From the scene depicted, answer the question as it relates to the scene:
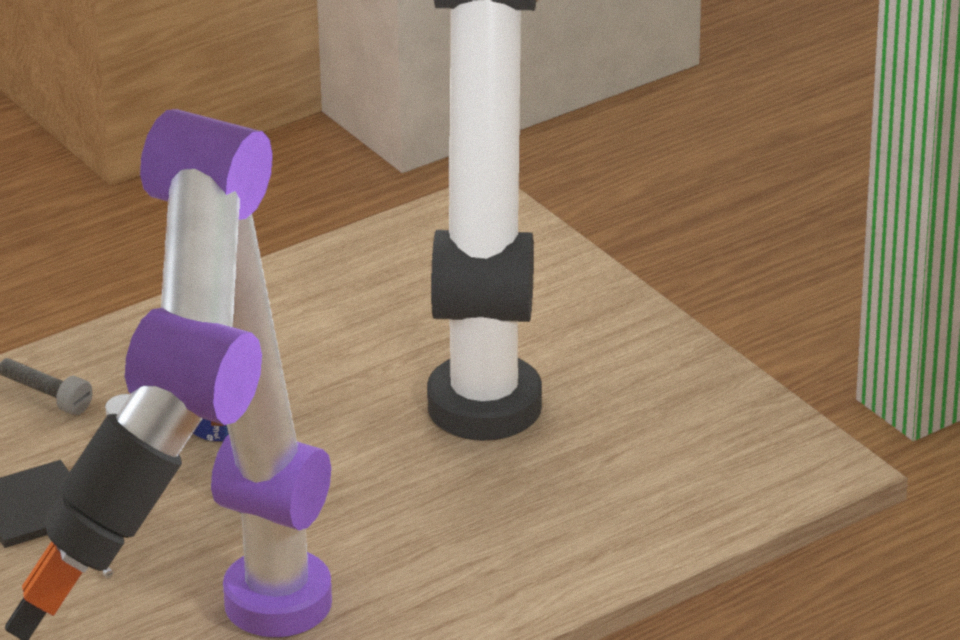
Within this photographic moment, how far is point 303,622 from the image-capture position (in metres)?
3.338

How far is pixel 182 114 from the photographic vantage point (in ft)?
9.916

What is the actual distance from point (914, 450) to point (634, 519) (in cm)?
126.3

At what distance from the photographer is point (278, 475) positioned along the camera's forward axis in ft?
10.676

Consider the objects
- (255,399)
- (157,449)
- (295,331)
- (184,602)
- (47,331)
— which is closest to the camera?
(157,449)

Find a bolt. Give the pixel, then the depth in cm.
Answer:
[64,391], 362.5 cm

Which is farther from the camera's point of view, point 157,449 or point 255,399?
point 255,399

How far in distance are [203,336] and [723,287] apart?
2204 millimetres

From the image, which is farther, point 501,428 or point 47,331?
point 47,331

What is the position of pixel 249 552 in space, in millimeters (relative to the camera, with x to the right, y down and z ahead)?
(-215, 217, 3323)

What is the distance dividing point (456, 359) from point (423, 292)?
253 millimetres

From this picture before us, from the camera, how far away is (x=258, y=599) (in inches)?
131.32

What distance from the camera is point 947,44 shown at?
4.361 metres

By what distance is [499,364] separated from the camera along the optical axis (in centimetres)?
357.8

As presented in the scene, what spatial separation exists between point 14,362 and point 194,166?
74.9 cm

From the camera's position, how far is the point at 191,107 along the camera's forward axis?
5.263 meters

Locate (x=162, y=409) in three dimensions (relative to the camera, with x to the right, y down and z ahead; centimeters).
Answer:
(-25.7, 7.3, 288.3)

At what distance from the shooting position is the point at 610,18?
5.364 metres
